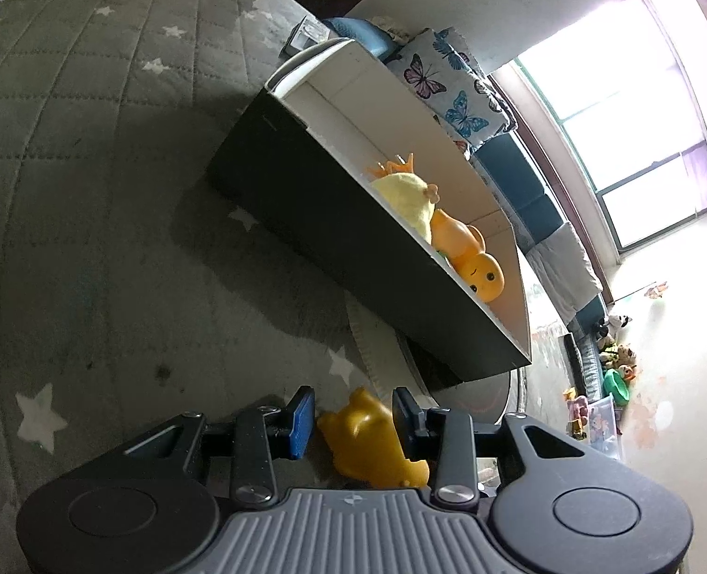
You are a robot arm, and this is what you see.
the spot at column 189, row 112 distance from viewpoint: 19.9 centimetres
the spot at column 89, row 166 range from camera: 13.6 centimetres
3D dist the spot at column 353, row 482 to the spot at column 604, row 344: 267.9 centimetres
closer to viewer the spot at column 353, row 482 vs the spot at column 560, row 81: the spot at column 353, row 482
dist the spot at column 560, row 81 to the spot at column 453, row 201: 261.7 centimetres
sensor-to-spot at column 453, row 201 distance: 37.4 centimetres
